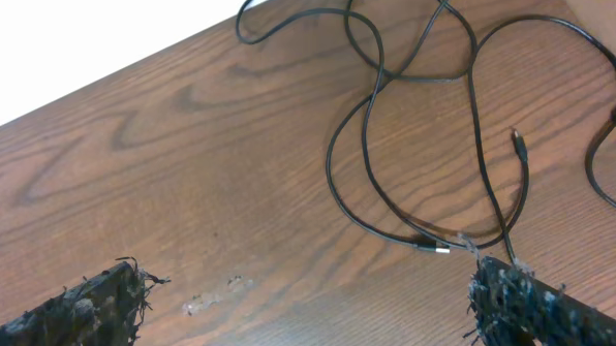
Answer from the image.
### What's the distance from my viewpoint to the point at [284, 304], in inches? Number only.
13.9

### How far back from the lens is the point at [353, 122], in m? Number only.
0.387

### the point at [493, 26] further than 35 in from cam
no

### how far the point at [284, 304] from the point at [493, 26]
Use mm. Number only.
399

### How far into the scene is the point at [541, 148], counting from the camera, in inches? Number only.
14.5

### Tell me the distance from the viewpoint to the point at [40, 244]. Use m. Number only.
0.384

